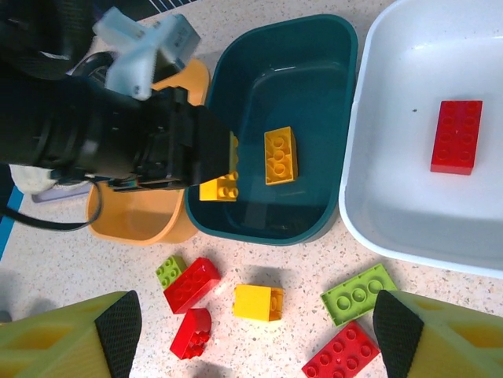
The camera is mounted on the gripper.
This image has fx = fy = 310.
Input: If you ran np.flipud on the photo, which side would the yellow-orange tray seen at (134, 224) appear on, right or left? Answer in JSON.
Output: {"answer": "left"}
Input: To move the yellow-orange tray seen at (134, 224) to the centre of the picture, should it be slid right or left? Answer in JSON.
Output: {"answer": "right"}
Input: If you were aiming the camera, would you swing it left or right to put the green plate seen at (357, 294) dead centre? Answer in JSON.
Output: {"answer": "right"}
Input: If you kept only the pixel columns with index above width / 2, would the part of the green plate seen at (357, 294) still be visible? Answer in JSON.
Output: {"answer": "yes"}
